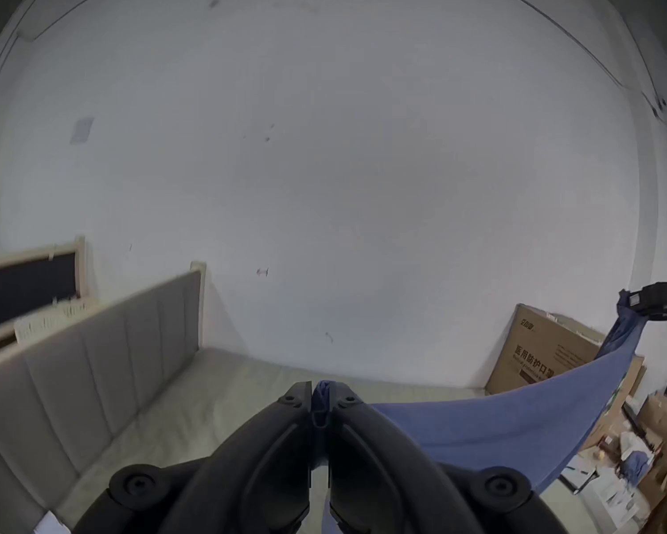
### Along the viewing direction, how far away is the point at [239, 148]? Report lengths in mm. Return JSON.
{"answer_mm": 924}

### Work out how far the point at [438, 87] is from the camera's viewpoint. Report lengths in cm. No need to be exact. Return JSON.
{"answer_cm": 89}

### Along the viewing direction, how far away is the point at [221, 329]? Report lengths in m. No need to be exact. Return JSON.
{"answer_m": 1.05}

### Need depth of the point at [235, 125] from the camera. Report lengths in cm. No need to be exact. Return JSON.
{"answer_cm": 91}

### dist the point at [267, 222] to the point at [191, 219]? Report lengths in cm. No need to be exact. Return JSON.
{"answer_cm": 35}

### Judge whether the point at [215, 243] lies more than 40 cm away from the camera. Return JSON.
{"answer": true}

